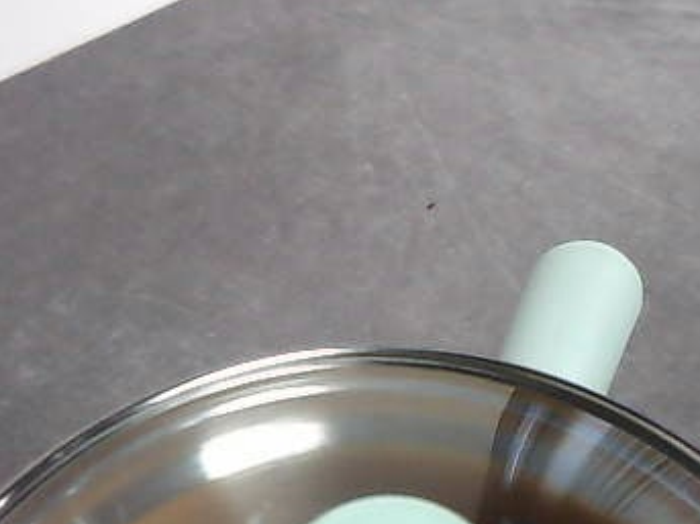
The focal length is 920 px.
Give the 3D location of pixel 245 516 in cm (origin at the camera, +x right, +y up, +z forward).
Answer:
(-2.0, -4.9, 17.6)

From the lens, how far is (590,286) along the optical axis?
251 mm

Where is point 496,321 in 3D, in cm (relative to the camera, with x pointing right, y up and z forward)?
(6.7, -2.7, 42.1)

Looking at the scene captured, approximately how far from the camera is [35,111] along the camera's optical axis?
56.9cm

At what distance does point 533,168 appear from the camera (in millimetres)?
520

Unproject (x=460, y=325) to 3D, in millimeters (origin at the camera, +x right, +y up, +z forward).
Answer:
(50, -29, 420)

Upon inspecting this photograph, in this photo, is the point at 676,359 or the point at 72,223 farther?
the point at 72,223

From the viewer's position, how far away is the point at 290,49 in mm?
631

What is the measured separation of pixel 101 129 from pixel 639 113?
0.320 meters

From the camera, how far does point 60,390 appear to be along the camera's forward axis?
0.389m

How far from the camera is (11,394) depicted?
38.8 cm

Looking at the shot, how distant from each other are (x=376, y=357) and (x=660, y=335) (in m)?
0.262

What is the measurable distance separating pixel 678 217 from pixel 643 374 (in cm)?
12.2

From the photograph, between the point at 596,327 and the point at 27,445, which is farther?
the point at 27,445

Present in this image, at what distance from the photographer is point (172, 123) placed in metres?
0.558

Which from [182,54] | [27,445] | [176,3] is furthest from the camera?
[176,3]

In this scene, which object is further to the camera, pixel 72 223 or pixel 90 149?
pixel 90 149

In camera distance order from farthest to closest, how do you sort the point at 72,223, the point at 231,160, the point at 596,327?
the point at 231,160
the point at 72,223
the point at 596,327

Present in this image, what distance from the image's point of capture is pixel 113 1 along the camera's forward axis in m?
0.647

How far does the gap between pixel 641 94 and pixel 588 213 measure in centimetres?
13.7

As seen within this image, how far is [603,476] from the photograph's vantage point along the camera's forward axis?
173 millimetres

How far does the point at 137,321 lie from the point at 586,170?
0.259m

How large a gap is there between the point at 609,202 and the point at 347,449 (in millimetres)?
346
